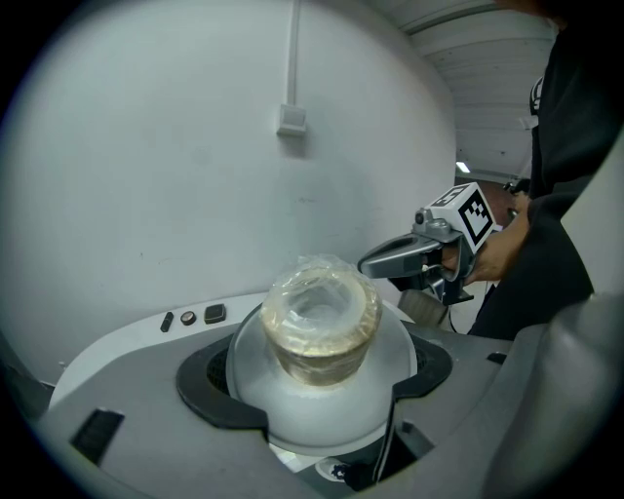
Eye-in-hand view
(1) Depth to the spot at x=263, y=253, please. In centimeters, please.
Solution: The depth is 50.9 centimeters.
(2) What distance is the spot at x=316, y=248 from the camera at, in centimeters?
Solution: Approximately 61.1 centimeters.
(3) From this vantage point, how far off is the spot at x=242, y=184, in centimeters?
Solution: Roughly 40.3 centimeters from the viewpoint.
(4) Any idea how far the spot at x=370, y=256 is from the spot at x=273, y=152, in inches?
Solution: I'd say 17.3 inches.
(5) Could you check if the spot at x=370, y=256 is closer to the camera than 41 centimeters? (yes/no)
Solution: Yes.
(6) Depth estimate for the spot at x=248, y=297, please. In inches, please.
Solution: The spot at x=248, y=297 sits about 19.7 inches away.
